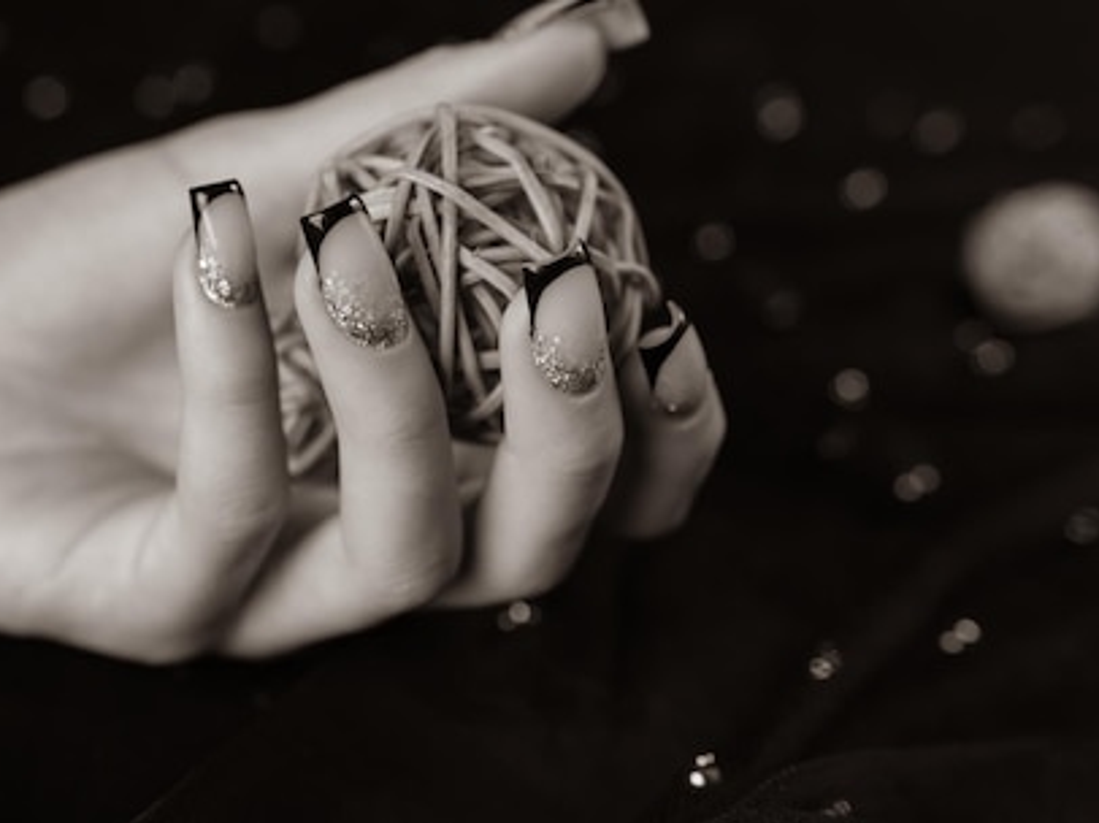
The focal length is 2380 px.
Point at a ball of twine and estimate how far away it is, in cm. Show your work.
Location: (472, 250)
Opposite edges: (285, 415), (588, 150)
Size in the image = sqrt((588 - 285)**2 + (415 - 150)**2) = 403 px
Actual size ~ 5.8 cm
Depth = focal length * actual size / size in the image = 2380 * 5.8 / 403 = 34.3 cm
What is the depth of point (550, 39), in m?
0.387
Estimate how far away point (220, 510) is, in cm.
36.5
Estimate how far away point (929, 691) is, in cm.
41.2
